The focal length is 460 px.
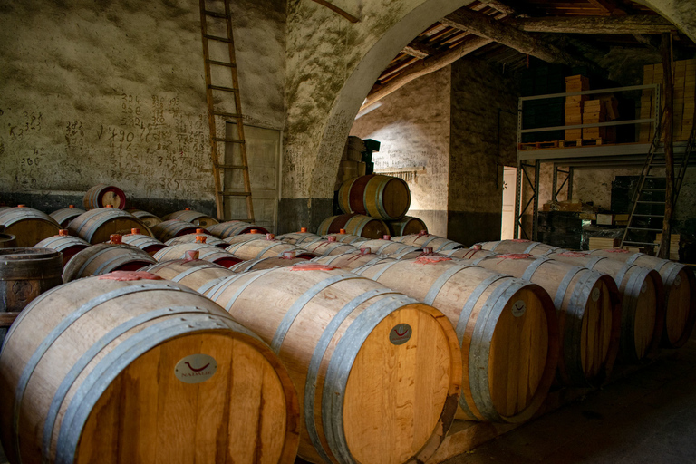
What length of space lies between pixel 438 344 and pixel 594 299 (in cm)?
153

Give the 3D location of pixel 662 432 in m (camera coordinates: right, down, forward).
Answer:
(1.90, 1.22, 2.78)

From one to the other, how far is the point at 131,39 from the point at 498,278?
7889 millimetres

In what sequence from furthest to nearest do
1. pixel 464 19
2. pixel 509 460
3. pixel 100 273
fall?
pixel 464 19 → pixel 100 273 → pixel 509 460

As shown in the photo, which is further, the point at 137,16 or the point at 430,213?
the point at 430,213

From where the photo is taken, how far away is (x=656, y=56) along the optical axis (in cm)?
1173

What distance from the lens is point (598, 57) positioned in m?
12.5

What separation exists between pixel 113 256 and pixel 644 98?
9.96 metres

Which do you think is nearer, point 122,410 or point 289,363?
point 122,410

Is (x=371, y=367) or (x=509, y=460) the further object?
(x=509, y=460)

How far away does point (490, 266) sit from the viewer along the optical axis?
3129 mm

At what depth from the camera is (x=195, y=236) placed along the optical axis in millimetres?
4672

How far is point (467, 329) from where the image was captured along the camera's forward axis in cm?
224

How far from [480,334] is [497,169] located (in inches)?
510

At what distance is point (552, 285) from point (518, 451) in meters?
1.01

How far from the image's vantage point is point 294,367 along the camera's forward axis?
5.64 feet

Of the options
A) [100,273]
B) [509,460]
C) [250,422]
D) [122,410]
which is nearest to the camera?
[122,410]

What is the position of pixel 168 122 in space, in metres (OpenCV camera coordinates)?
(-3.19, -1.94, 8.16)

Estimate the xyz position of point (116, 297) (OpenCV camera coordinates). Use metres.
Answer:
(-0.73, 0.21, 1.46)

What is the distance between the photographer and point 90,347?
1251mm

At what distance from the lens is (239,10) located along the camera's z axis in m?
8.90

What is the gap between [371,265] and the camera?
2.89 meters

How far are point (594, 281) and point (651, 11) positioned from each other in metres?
8.81
